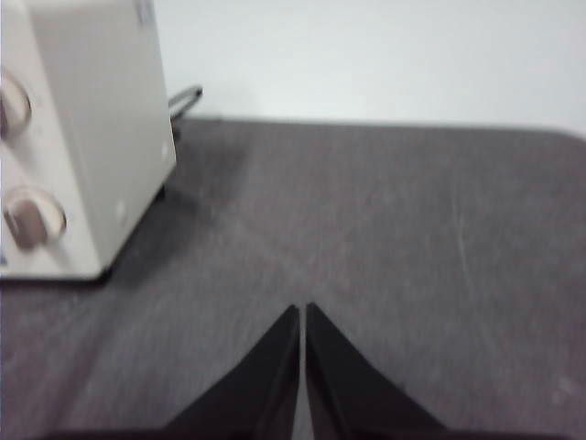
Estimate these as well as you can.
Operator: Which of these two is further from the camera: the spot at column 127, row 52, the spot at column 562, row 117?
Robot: spot at column 562, row 117
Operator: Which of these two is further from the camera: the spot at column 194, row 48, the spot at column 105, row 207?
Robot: spot at column 194, row 48
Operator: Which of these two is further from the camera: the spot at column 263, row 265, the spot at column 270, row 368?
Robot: spot at column 263, row 265
